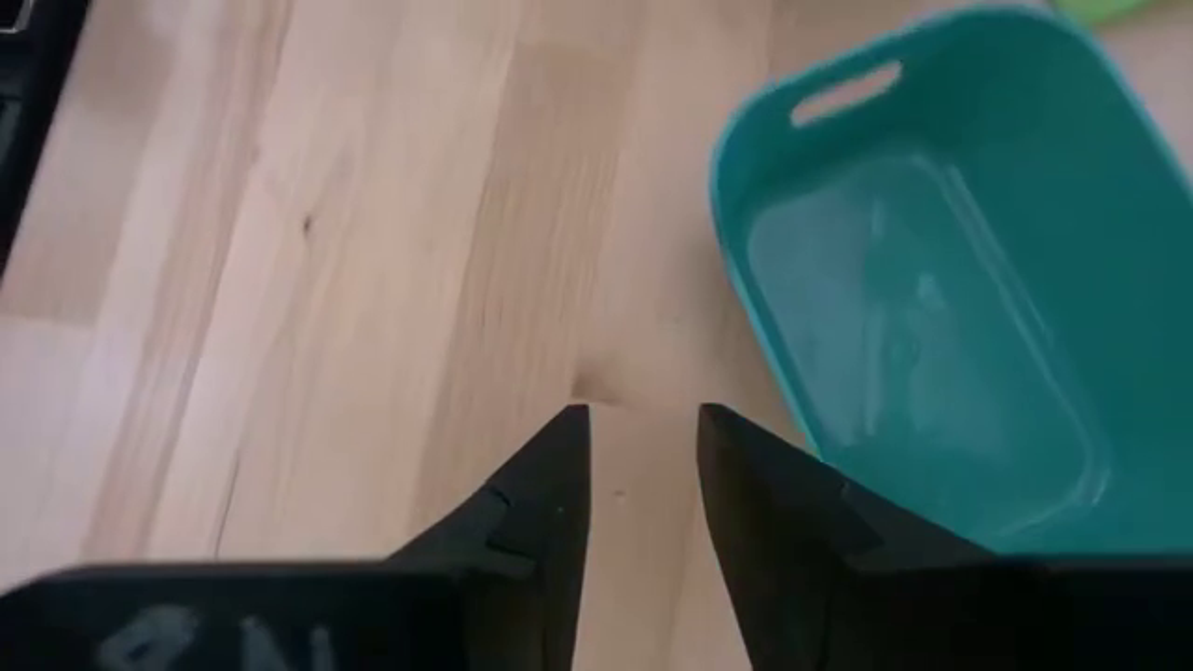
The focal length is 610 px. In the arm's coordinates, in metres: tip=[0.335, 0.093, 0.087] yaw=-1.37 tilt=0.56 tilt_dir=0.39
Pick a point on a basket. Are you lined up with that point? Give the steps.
Basket: pixel (914, 280)
Going straight down, the gripper lands at: (662, 445)
Error right in the image: about 0.083 m
Error up in the image: about 0.052 m
Image right, in the arm's axes = (cos(yaw), sin(yaw)) = (cos(-1.37), sin(-1.37)) = (0.199, -0.980)
Image up, in the arm's axes = (-sin(yaw), cos(yaw)) = (0.980, 0.199)
Move = error right * image right + error up * image up = 0.083 * (0.199, -0.980) + 0.052 * (0.980, 0.199) = (0.067, -0.071) m
New position = tip + move = (0.335, 0.093) + (0.067, -0.071) = (0.402, 0.022) m
Length of the move = sqrt(0.067^2 + (-0.071)^2) = 0.098 m
Lined up (within 0.02 m)? 0.098 >= 0.02, so no
